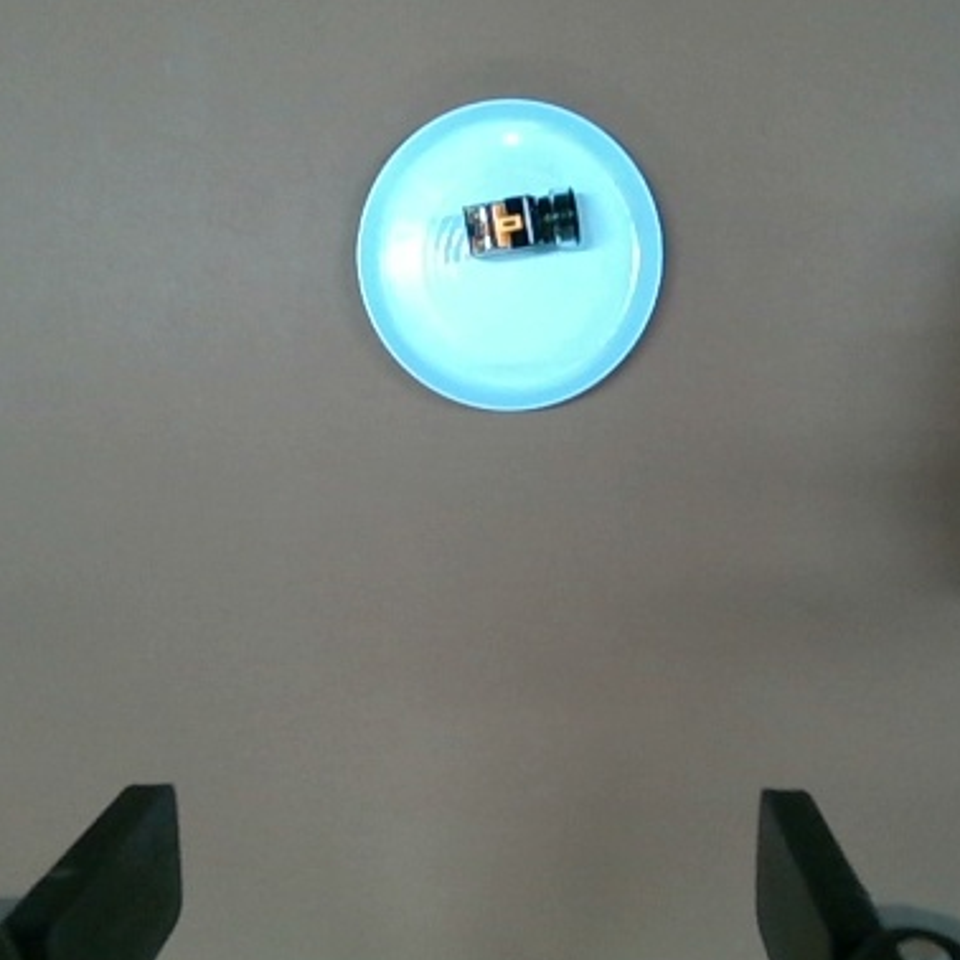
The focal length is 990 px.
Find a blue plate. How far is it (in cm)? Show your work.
Position in the image: (519, 331)
Endpoints: (510, 100), (510, 410)
Size in the image = 410 - 100 = 310 px
Physical size ~ 18.5 cm
Depth = focal length * physical size / size in the image = 990 * 18.5 / 310 = 59.1 cm
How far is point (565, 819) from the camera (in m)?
0.660
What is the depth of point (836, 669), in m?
0.639
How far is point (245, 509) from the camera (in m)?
0.638
